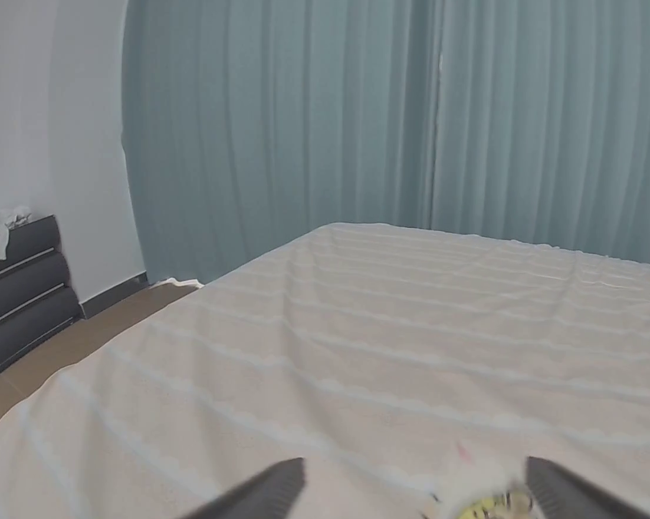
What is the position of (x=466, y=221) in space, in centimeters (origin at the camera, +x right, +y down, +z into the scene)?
(52.9, -16.0, 108.9)

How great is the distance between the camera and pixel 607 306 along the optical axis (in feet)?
1.258

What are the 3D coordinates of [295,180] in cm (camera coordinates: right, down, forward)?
(-13.4, -33.8, 134.5)

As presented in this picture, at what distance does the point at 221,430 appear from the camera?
0.245 m

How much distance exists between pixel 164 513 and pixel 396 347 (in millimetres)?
281

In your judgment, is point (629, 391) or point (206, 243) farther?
point (206, 243)

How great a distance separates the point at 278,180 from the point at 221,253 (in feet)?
1.713

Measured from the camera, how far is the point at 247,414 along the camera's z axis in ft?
0.857

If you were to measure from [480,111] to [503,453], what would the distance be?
1.128 m

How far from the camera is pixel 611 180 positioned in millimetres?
814

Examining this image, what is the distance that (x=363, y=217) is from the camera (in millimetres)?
1256

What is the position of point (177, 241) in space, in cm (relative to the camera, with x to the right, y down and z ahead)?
(-82.3, -11.2, 171.8)

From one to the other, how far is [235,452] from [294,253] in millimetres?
562

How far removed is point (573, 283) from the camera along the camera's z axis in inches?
19.19

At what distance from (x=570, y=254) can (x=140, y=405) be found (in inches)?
38.85

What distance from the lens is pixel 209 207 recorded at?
5.182ft

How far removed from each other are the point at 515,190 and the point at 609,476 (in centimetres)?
107.9

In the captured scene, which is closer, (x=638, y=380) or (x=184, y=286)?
(x=638, y=380)

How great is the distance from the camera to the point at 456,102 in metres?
0.990

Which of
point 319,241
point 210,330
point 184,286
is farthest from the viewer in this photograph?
point 184,286

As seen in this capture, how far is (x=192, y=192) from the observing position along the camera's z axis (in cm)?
158.9

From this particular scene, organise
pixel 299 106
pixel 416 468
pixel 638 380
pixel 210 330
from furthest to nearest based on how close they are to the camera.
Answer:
pixel 299 106 → pixel 210 330 → pixel 638 380 → pixel 416 468

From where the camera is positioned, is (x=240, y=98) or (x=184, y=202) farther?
(x=184, y=202)
